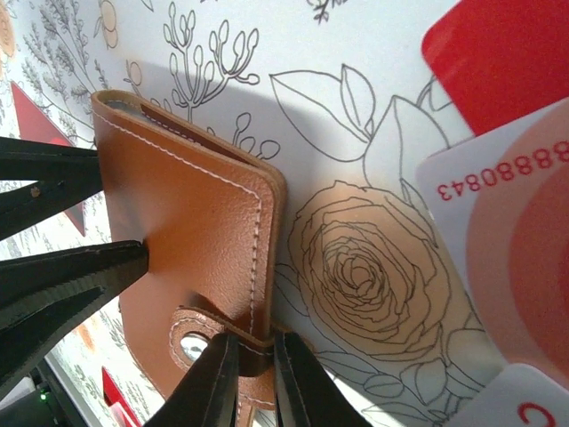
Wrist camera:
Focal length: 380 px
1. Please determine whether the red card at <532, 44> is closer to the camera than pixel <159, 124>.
yes
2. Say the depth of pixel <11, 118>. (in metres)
0.226 m
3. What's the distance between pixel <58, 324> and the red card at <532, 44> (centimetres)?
12.4 cm
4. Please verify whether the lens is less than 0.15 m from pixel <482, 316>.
yes
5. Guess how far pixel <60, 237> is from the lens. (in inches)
9.0 in
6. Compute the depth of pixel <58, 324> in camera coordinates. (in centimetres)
10.6 cm
